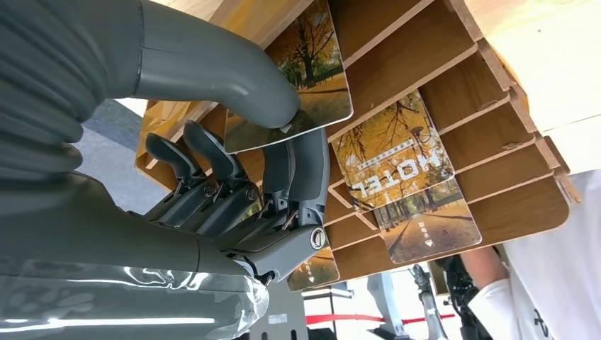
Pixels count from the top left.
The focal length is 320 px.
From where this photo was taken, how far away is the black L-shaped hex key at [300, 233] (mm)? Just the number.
Not in frame

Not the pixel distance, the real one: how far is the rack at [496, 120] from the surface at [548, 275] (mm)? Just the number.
570

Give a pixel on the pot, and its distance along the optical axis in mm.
Not in this picture

